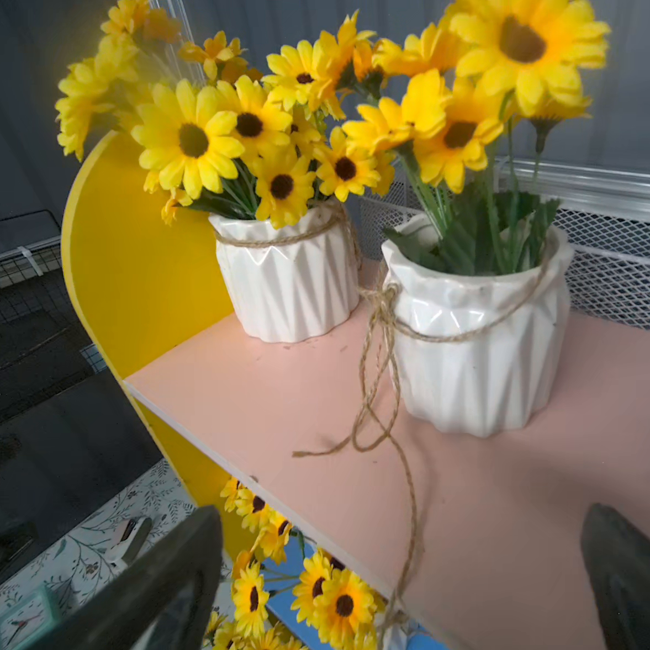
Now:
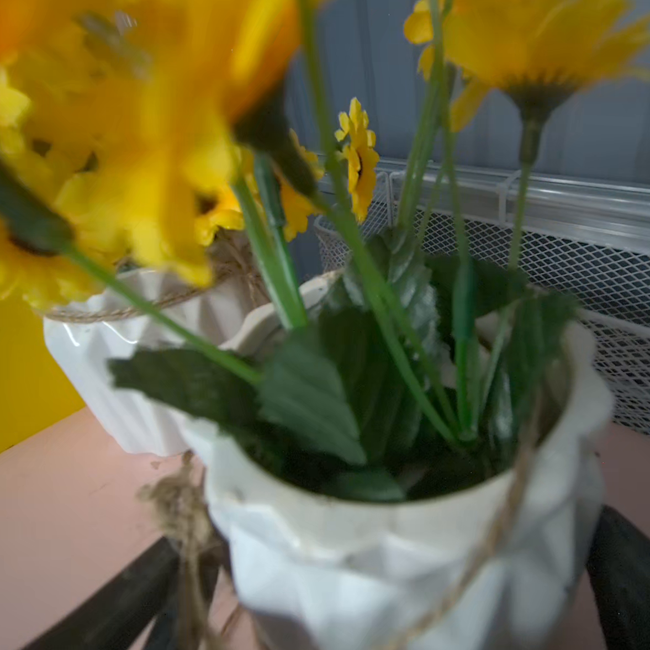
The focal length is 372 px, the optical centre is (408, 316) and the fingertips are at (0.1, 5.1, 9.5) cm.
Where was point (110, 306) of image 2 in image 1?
[281, 236]
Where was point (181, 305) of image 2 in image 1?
[316, 238]
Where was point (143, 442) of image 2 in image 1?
[280, 332]
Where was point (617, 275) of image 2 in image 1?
[583, 227]
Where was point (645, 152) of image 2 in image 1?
[594, 145]
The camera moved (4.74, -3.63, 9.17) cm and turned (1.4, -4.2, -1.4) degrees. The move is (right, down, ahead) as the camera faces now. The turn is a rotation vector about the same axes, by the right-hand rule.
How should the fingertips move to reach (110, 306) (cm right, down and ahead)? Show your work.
Match in image 1: (281, 236)
Lens distortion: small
Without the rotation = (281, 236) rotated by (-1.4, 4.2, 1.4) degrees = (313, 244)
Disparity in x = 313 - 110 = 203 px
Pixels from centre = 313 - 408 = -95 px
Depth = (focal length * move right - pixels from centre * move ahead) / disparity = (372 * 4.74 - (-95) * 9.17) / 203 = (1763.28 - (-871.15)) / 203 = 2634.43 / 203 = 13.0 cm
Right of the camera = (x - centre x) * depth / focal length = (110 - 408) * 13.0 / 372 = -10.4 cm
Down from the camera = (y - centre y) * depth / focal length = (306 - 316) * 13.0 / 372 = -0.3 cm
From the fingertips = (right, down, depth) - fingertips = (-10.4, -0.3, 13.0) - (0.1, 5.1, 9.5) = (-10.5, -5.4, 3.5) cm
Between the fingers? no
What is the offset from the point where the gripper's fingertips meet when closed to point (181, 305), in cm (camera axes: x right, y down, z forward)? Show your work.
Match in image 1: (316, 238)
Lens distortion: small
Without the rotation = (316, 238) rotated by (-1.4, 4.2, 1.4) degrees = (347, 247)
Disparity in x = 347 - 181 = 166 px
Pixels from centre = 347 - 408 = -61 px
Depth = (focal length * move right - pixels from centre * move ahead) / disparity = (372 * 4.74 - (-61) * 9.17) / 166 = (1763.28 - (-559.37)) / 166 = 2322.65 / 166 = 14.0 cm
Right of the camera = (x - centre x) * depth / focal length = (181 - 408) * 14.0 / 372 = -8.5 cm
Down from the camera = (y - centre y) * depth / focal length = (305 - 316) * 14.0 / 372 = -0.4 cm
From the fingertips = (right, down, depth) - fingertips = (-8.5, -0.4, 14.0) - (0.1, 5.1, 9.5) = (-8.6, -5.5, 4.5) cm
Between the fingers? no
